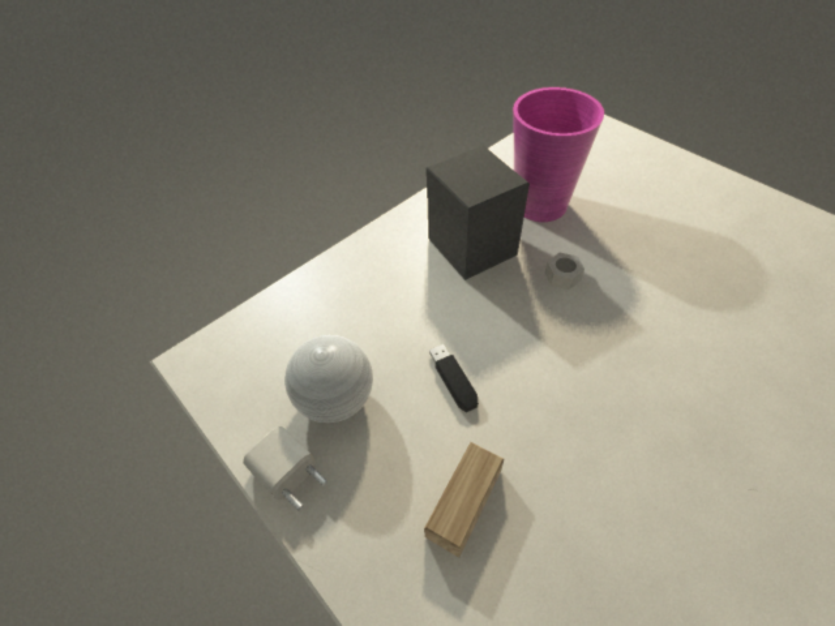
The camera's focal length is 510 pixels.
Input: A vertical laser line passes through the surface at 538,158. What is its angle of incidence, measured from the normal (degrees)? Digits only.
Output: 84
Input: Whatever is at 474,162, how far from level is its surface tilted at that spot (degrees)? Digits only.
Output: 0
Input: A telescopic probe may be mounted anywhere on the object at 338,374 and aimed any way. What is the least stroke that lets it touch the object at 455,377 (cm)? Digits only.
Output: 4.8
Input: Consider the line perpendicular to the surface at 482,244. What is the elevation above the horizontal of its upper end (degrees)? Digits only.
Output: 0
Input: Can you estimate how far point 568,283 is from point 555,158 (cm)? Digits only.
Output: 9.8
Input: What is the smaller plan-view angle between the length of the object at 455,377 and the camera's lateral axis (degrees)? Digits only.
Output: 65
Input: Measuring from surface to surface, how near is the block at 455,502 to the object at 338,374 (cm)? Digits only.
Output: 7.0
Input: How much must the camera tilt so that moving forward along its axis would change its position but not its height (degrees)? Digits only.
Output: 52
